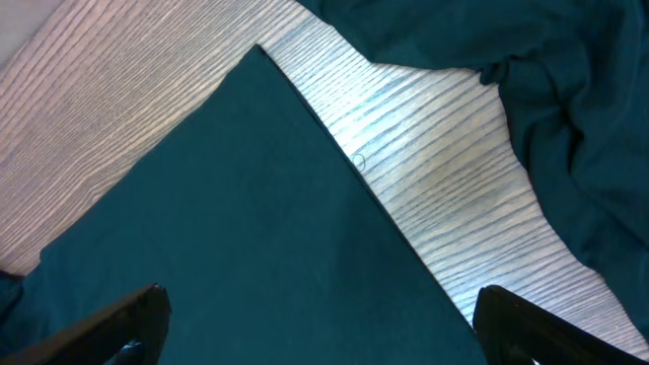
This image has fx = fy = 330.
> In the wrist cam view, is the fabric at (560, 49) up or down from where the gripper points, and by how much, in cm?
Shift 6.1 centimeters up to line up.
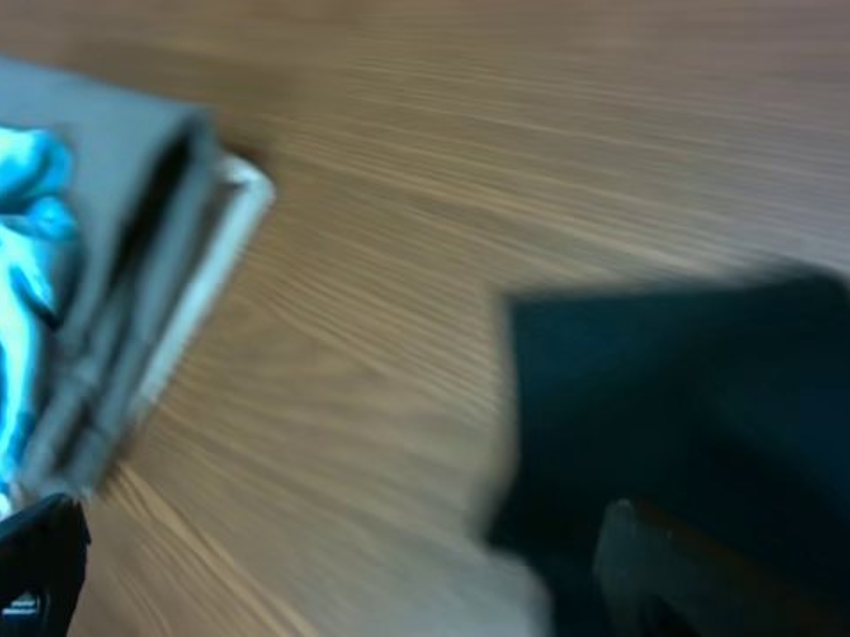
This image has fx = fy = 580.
> In the wrist cam view, is the grey garment at (140, 138) up or down from where the gripper points, and by how much, in cm?
Shift 3.3 centimeters up to line up.
